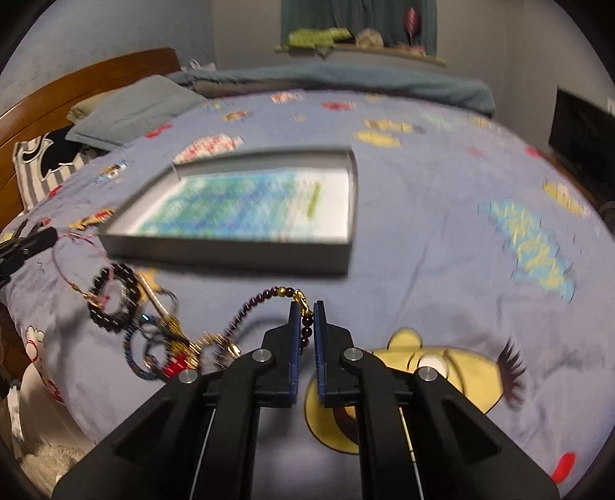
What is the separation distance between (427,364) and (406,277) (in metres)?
0.067

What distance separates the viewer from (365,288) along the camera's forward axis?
0.537ft

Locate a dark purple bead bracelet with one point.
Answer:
[253,303]

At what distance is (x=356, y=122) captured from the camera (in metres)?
0.521

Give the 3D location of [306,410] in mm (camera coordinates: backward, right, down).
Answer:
(-118, 1, 94)

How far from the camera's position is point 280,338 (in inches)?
3.48

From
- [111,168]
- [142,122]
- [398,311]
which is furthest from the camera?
[142,122]

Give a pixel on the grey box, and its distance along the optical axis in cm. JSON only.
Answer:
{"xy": [230, 251], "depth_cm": 17.6}

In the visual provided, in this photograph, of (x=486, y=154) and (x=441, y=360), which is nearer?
(x=441, y=360)

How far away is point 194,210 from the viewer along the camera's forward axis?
27.3 centimetres

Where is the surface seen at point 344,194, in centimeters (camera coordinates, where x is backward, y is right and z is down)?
(-25.9, 4.5, -6.5)

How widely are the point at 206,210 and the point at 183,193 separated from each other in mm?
84

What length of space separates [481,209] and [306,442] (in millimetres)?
304

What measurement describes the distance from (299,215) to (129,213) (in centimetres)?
24.1

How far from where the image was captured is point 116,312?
17.7 centimetres

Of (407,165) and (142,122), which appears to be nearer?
(407,165)

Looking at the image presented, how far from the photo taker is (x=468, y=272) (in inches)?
6.47

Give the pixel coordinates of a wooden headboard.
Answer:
(96, 80)

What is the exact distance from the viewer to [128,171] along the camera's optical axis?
0.434m

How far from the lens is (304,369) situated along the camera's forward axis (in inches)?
5.33
